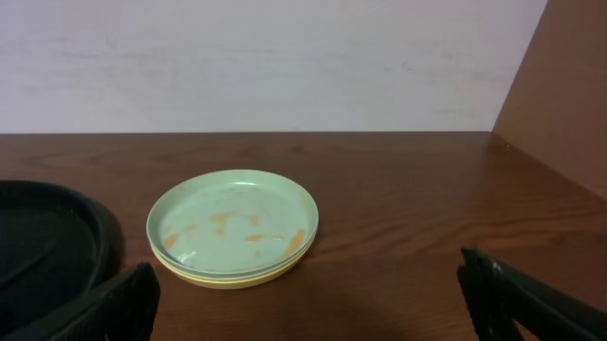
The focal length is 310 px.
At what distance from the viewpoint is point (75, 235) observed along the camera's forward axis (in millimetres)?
334

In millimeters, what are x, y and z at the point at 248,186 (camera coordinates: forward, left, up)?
(409, 70, -22)

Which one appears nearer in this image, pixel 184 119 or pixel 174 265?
pixel 174 265

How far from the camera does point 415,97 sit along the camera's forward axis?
0.629m

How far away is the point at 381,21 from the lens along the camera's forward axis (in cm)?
54.3

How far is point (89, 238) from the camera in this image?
1.086 ft

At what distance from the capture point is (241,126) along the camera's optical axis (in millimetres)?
606

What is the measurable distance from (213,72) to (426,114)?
43.8 centimetres

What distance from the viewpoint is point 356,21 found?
1.762ft

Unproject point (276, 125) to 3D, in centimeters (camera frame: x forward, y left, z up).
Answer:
(61.5, 4.8, 8.7)

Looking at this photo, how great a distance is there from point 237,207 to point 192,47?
0.311 metres

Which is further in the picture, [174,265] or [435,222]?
[435,222]

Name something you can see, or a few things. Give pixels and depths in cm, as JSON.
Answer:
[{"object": "pale yellow plate", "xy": [223, 283], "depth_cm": 27.7}, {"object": "mint plate", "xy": [234, 220], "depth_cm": 35.7}]

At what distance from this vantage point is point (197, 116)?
583 mm

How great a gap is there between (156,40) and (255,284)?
0.433 meters

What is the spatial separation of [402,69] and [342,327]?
0.494m

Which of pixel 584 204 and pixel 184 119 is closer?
pixel 584 204

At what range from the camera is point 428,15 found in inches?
21.68
